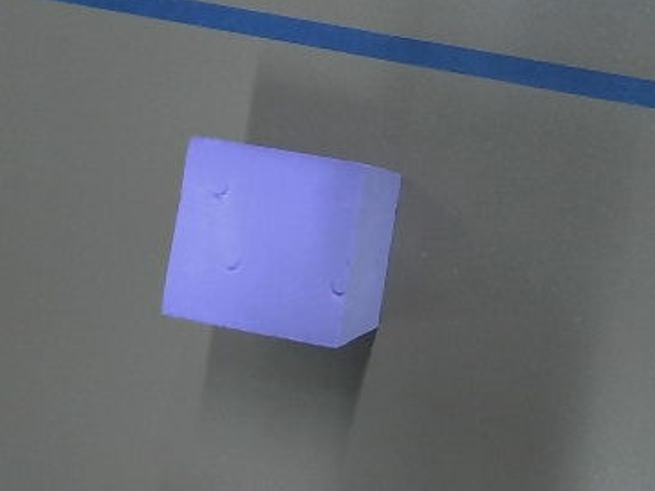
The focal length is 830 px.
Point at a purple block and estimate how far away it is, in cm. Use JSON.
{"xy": [282, 237], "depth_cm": 26.9}
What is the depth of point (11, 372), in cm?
34.9
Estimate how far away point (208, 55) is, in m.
0.337
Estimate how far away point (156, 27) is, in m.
0.341
